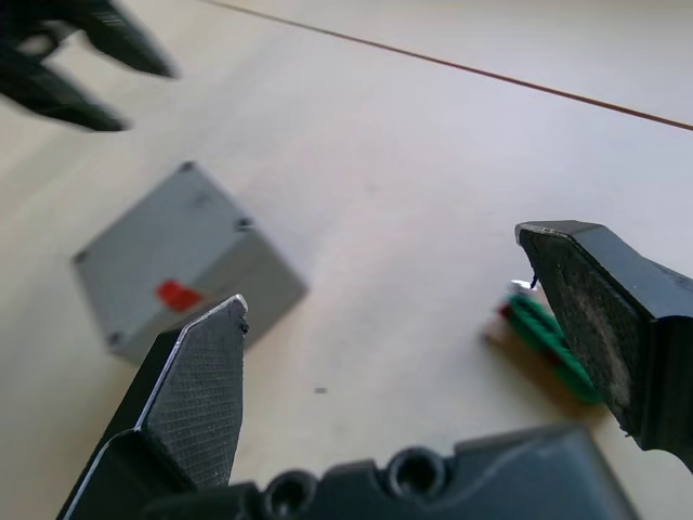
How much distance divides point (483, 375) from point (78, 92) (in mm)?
201

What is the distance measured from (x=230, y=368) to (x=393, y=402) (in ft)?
0.293

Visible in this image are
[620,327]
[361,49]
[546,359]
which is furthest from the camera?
[361,49]

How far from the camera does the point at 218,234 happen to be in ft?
0.580

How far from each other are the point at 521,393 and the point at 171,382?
128 millimetres

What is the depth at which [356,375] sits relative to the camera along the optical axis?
17.8 cm

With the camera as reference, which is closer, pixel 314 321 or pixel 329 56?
pixel 314 321

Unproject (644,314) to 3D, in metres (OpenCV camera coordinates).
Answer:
(0.043, 0.008, 0.061)

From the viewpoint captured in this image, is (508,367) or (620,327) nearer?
(620,327)

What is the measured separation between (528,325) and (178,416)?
0.130m

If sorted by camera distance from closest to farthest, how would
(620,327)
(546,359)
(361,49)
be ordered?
(620,327) → (546,359) → (361,49)

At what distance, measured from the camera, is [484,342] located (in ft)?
0.544

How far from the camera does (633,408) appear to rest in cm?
6.6

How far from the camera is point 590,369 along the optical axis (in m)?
0.078

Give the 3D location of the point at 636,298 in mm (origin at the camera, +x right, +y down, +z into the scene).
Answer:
(43, 6, 62)

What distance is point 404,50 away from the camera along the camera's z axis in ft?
0.954

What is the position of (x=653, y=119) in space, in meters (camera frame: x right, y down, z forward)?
(0.157, -0.070, 0.212)

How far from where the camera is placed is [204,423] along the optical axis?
2.99 inches

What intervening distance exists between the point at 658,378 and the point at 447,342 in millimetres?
108

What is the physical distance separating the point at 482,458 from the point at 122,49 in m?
0.228

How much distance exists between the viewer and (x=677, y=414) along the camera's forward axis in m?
0.061

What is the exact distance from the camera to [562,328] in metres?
0.088

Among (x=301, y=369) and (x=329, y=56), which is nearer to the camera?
(x=301, y=369)
